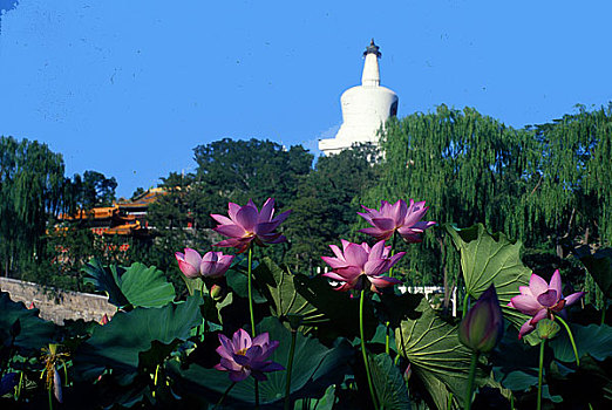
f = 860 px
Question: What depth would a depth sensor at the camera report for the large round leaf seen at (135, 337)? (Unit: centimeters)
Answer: 233cm

